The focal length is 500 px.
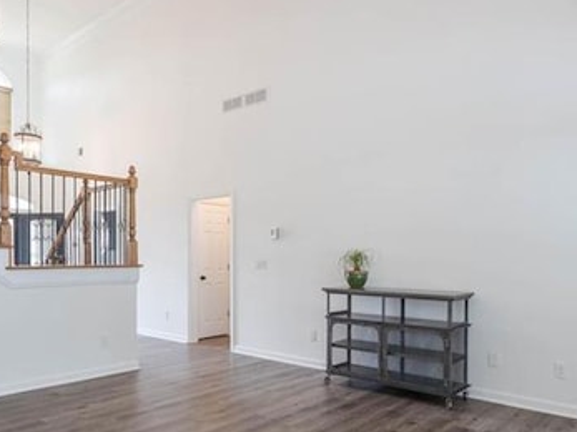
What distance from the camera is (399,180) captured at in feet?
17.7

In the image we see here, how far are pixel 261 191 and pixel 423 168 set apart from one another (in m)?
2.20

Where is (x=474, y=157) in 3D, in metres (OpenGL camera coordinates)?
(1.75, 0.54, -4.95)

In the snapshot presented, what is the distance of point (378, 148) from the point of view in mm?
5591

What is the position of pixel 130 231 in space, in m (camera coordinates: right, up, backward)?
(-1.87, -0.19, -5.80)

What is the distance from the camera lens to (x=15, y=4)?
28.3 ft

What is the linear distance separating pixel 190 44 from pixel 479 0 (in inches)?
167

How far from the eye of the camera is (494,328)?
4735 millimetres

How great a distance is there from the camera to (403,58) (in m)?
5.49

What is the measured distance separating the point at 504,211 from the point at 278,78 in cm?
324

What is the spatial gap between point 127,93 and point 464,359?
22.6 ft

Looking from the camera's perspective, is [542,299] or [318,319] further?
[318,319]

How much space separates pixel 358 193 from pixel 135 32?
5.27m

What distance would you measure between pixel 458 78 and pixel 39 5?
23.8 ft

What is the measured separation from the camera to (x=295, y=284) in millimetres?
6205

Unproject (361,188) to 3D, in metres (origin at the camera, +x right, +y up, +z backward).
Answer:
(0.80, 0.28, -5.68)

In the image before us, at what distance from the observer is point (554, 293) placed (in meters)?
4.45

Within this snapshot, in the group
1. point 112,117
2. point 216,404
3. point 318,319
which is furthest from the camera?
point 112,117

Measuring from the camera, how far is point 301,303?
20.1 feet

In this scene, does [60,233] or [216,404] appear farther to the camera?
[60,233]

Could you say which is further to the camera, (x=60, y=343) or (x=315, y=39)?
(x=315, y=39)

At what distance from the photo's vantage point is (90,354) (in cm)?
525

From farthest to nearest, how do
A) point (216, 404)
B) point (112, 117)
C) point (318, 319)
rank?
point (112, 117), point (318, 319), point (216, 404)
